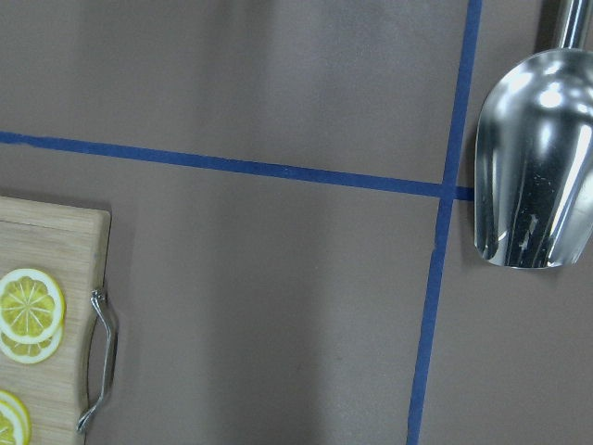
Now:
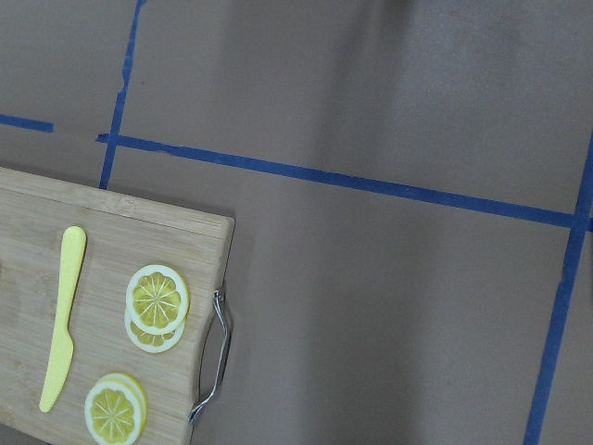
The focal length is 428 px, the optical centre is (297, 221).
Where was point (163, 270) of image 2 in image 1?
[32, 273]
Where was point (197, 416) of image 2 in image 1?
[87, 424]
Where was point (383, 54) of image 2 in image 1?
[252, 30]
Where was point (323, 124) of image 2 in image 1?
[197, 106]
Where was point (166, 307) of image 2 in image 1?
[39, 313]
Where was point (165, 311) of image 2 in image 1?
[38, 317]
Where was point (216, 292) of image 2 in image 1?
[94, 292]
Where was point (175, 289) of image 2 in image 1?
[47, 293]
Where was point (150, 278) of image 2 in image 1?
[18, 284]
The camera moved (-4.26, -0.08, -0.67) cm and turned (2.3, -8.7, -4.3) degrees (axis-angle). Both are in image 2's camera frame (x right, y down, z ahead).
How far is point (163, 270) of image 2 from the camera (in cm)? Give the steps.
Match in image 1: (32, 273)
Lens distortion: small
Without the rotation = (32, 273) rotated by (-2.3, 8.7, 4.3) degrees = (110, 270)
Shift in x = 110 - 163 = -53 px
Pixels from centre = 110 - 297 = -187 px
Depth = (focal length * move right - pixels from centre * move ahead) / shift = (428 * (-4.26) - (-187) * (-0.67)) / (-53) = (-1823.28 - 125.29) / (-53) = -1948.57 / (-53) = 36.8 cm
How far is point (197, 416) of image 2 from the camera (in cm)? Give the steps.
Match in image 1: (87, 424)
Lens distortion: small
Without the rotation = (87, 424) rotated by (-2.3, 8.7, 4.3) degrees = (145, 419)
Shift in x = 145 - 197 = -52 px
Pixels from centre = 145 - 297 = -152 px
Depth = (focal length * move right - pixels from centre * move ahead) / shift = (428 * (-4.26) - (-152) * (-0.67)) / (-52) = (-1823.28 - 101.84) / (-52) = -1925.12 / (-52) = 37.0 cm
